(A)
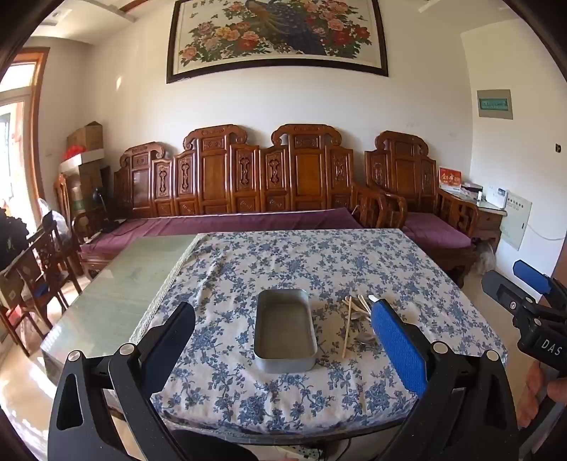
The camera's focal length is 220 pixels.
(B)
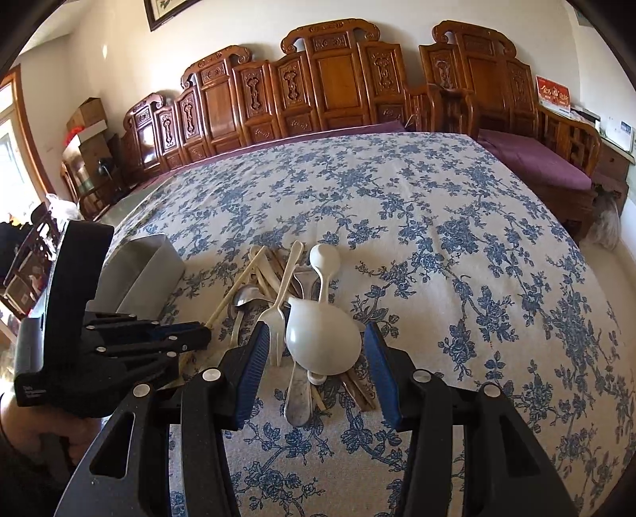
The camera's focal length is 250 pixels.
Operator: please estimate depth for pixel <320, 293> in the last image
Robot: 209 mm
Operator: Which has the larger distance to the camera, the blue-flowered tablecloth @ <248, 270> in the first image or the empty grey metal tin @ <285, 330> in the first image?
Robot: the blue-flowered tablecloth
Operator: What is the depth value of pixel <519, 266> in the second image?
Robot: 194 mm
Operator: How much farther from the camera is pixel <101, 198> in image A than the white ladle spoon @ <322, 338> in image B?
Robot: 1158 mm
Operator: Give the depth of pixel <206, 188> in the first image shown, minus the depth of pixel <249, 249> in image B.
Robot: 1280 mm
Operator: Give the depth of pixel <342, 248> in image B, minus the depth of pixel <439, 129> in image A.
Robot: -1142 mm
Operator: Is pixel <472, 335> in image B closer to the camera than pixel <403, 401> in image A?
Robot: yep
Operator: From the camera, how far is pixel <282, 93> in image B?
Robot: 1068 mm
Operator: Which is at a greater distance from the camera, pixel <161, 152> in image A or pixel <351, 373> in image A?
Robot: pixel <161, 152> in image A
